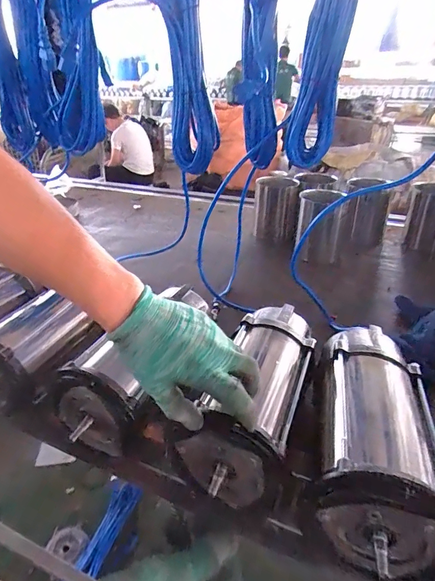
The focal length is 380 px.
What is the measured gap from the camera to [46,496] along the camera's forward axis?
127.7 cm

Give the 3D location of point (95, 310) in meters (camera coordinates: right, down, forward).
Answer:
(-0.122, 0.019, 0.375)

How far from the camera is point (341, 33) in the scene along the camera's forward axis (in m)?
0.54

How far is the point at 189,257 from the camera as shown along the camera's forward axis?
0.94m

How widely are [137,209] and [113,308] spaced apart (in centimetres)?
107.4

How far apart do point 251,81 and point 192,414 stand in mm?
479

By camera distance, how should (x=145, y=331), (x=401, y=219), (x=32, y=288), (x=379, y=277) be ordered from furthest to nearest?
(x=401, y=219), (x=379, y=277), (x=32, y=288), (x=145, y=331)

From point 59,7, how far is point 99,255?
584 millimetres

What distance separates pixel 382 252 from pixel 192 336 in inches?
32.89

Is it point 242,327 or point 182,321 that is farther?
point 242,327

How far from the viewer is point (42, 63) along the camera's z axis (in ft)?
2.31

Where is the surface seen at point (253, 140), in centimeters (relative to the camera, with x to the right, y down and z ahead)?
(6.4, -27.0, 66.8)

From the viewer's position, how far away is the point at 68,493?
1.30m

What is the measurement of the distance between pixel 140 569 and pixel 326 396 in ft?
1.03

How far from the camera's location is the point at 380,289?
3.005 ft

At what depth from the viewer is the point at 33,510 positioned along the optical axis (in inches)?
48.83

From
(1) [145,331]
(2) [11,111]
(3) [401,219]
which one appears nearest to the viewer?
(1) [145,331]

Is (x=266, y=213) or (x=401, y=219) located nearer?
(x=266, y=213)

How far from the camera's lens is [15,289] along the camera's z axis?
0.69m

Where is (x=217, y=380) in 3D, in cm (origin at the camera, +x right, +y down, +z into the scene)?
(-0.1, 8.2, 36.1)

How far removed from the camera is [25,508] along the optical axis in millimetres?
1236

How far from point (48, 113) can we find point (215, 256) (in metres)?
0.55

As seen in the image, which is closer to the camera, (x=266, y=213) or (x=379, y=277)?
(x=379, y=277)
